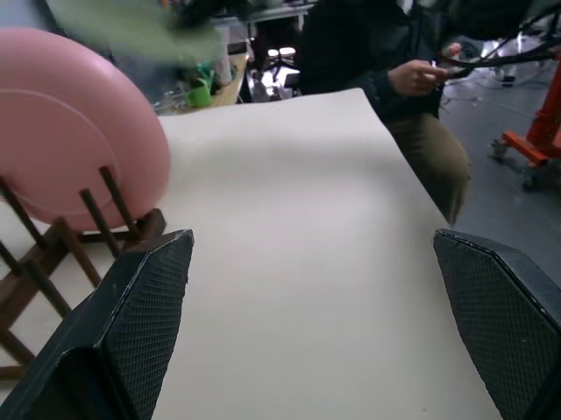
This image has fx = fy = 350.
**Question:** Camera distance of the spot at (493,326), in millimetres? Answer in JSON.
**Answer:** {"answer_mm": 73}

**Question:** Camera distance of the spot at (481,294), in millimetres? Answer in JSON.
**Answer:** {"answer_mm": 77}

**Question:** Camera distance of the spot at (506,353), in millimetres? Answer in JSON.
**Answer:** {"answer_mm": 69}

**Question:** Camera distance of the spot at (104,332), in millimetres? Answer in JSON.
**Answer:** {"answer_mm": 57}

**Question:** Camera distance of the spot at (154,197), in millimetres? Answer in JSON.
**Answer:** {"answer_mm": 332}

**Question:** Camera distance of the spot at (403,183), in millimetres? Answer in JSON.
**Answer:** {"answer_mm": 379}

